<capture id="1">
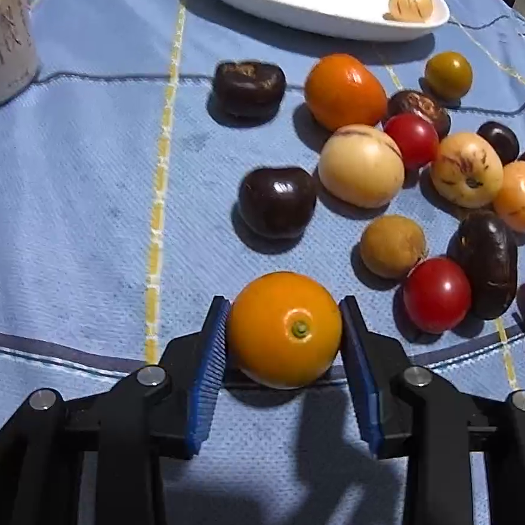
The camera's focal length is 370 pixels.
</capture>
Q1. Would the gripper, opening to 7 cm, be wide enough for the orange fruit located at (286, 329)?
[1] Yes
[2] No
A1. 1

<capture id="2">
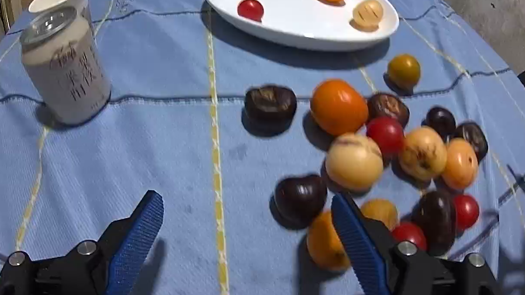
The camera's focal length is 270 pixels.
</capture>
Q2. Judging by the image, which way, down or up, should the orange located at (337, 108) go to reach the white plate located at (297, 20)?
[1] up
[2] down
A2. 1

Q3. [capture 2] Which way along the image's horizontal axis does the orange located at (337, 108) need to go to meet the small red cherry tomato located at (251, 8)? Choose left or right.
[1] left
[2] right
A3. 1

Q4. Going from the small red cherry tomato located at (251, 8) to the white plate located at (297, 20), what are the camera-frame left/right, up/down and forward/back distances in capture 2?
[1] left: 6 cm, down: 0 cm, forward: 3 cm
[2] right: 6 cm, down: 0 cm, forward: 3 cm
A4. 2

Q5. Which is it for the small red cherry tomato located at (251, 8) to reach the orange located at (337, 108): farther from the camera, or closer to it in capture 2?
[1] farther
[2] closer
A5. 2

